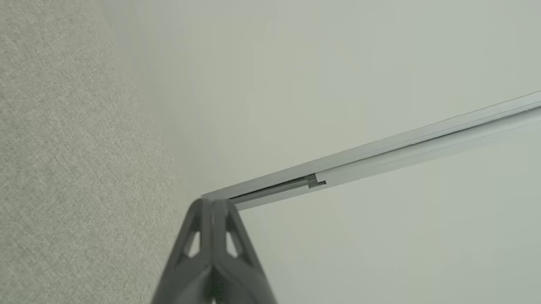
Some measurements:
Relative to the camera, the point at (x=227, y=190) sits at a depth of 767 mm.
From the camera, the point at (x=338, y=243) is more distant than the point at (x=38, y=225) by 637 mm.
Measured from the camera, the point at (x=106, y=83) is 305 mm away.
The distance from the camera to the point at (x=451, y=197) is 766 mm.
